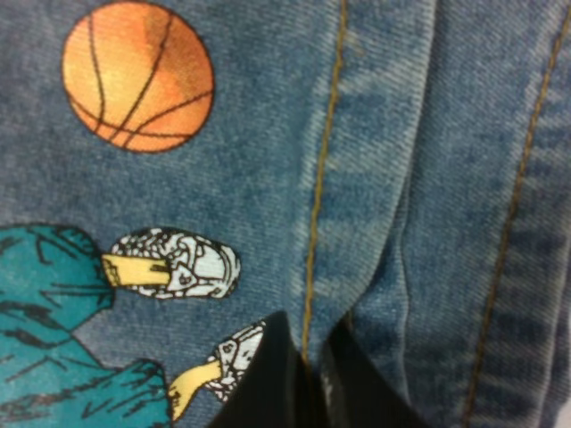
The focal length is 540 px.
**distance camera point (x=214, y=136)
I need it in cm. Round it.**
12

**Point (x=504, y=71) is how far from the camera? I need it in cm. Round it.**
12

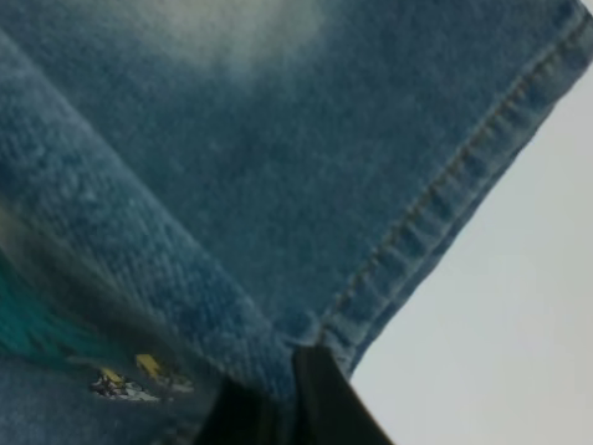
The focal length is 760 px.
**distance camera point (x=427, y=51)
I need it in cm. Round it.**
26

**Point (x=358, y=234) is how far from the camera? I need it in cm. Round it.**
27

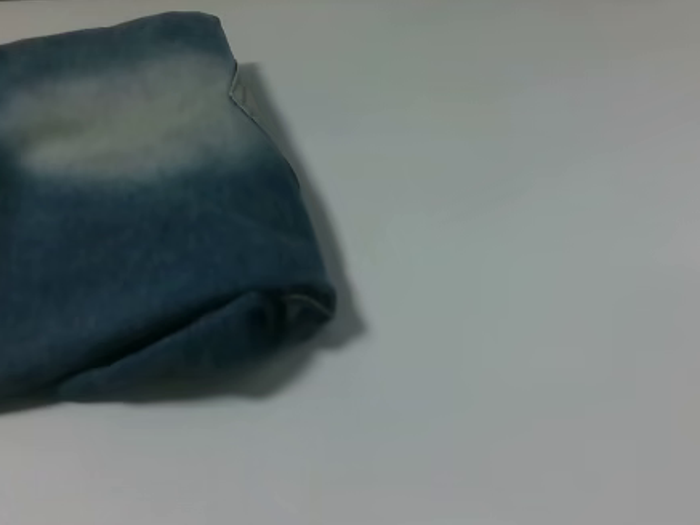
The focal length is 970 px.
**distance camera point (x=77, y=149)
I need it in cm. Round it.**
52

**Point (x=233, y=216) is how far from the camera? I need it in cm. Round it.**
49

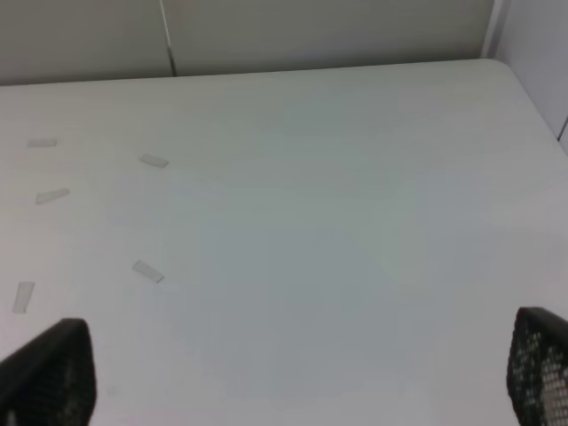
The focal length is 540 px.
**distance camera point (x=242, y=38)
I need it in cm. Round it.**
73

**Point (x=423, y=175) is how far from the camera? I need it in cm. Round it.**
57

